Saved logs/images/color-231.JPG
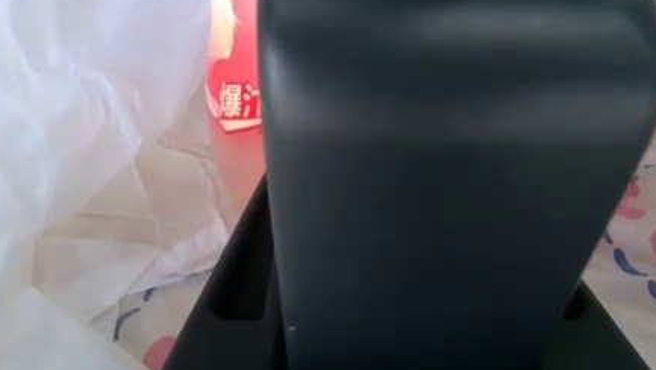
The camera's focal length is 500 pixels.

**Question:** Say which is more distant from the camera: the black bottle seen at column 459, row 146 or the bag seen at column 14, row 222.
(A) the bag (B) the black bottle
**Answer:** (A) the bag

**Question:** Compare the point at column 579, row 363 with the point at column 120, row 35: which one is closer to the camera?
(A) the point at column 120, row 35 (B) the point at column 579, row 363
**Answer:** (B) the point at column 579, row 363

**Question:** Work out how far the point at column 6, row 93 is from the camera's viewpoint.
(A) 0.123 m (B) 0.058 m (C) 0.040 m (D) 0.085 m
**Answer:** (A) 0.123 m

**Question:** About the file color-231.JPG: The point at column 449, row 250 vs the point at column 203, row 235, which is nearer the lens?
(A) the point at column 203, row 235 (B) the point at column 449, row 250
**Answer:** (B) the point at column 449, row 250

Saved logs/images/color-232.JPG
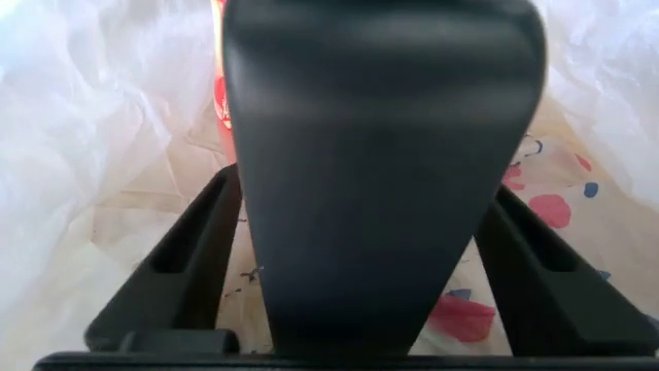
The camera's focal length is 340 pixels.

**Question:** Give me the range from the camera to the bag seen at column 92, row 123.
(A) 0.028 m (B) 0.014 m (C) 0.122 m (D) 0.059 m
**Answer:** (C) 0.122 m

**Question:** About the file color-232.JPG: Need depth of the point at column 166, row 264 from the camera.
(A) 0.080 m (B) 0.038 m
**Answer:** (A) 0.080 m

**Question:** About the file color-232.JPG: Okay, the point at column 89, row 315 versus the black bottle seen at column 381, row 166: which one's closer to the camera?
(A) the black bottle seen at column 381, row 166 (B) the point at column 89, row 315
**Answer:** (A) the black bottle seen at column 381, row 166

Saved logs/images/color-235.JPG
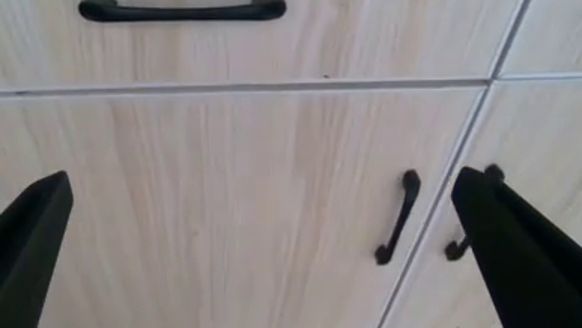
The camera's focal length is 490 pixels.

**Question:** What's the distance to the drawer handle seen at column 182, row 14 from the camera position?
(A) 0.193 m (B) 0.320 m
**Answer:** (B) 0.320 m

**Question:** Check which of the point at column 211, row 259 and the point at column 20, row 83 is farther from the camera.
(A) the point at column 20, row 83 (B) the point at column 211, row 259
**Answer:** (B) the point at column 211, row 259

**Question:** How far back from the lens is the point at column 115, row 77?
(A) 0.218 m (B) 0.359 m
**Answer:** (B) 0.359 m

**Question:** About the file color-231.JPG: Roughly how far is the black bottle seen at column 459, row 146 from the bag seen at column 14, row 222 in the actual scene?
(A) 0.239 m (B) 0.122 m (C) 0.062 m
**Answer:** (B) 0.122 m

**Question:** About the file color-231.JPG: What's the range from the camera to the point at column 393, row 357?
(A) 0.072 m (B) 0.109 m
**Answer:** (A) 0.072 m

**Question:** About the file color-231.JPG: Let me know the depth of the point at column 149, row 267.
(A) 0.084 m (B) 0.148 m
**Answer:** (B) 0.148 m

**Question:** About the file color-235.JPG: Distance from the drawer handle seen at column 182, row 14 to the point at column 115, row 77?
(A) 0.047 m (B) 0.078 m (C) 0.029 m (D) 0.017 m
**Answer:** (B) 0.078 m

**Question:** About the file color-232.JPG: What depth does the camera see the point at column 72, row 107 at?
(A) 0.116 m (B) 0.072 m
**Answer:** (A) 0.116 m

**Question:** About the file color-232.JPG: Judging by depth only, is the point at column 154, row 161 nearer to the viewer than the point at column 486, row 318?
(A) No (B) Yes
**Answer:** (A) No

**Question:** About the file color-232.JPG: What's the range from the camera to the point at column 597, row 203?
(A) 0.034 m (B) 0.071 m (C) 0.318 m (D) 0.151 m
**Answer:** (D) 0.151 m

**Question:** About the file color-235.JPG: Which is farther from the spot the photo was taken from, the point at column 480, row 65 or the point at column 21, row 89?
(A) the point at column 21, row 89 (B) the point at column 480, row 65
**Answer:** (B) the point at column 480, row 65

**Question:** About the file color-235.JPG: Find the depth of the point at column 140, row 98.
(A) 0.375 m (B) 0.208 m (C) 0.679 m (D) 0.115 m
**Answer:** (A) 0.375 m

